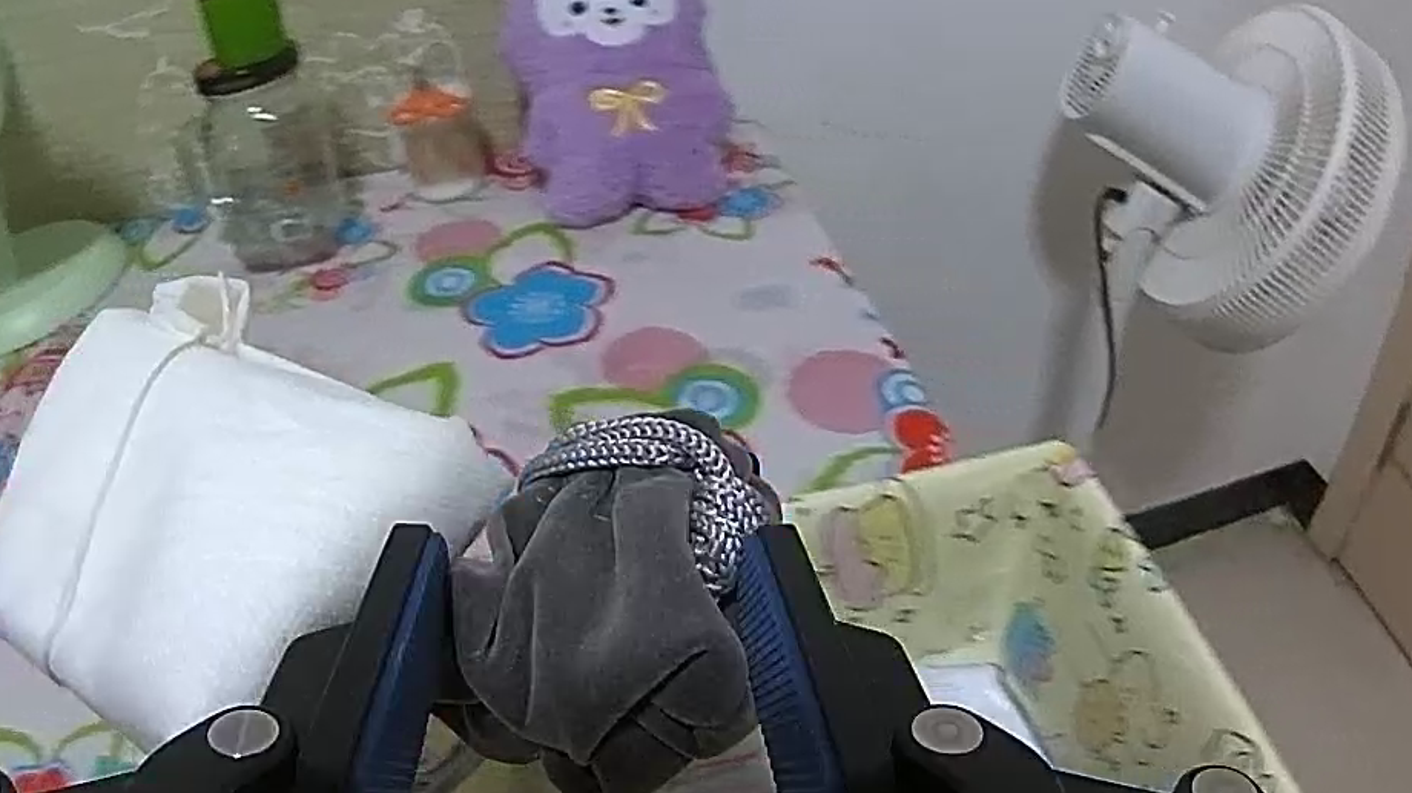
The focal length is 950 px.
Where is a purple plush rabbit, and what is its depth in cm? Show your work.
Location: (602, 13)
Endpoints: (521, 87), (704, 47)
Size in pixels = √((704 − 521)² + (87 − 47)²) = 187 px
Real size ≈ 12.5 cm
Depth = focal length × real size / size in pixels = 950 × 12.5 / 187 = 63.5 cm
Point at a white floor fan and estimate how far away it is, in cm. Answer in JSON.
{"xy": [1268, 152], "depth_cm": 56.7}
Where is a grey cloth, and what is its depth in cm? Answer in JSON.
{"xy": [594, 643], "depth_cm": 10.8}
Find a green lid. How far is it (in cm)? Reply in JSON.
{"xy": [244, 20], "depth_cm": 53.7}
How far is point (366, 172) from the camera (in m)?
0.74
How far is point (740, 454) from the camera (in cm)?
13.7
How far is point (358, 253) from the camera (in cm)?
62.1
